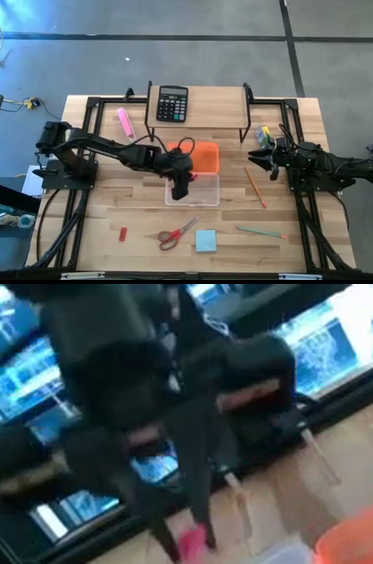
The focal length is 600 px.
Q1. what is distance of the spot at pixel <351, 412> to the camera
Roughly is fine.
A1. 76 centimeters, roughly.

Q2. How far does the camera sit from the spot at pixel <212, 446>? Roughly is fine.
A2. It's roughly 33 centimeters from the lens.

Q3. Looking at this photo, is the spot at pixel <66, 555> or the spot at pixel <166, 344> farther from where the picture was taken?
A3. The spot at pixel <66, 555>, by depth.

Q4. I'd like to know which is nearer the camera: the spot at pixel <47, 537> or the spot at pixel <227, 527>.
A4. The spot at pixel <227, 527> is nearer the lens.

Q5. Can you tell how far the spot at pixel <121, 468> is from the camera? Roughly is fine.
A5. The depth is 35 centimeters.

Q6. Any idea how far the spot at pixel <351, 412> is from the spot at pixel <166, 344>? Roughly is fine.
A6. ~49 centimeters

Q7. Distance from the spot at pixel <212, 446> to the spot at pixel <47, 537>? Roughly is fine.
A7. My estimate is 63 centimeters.

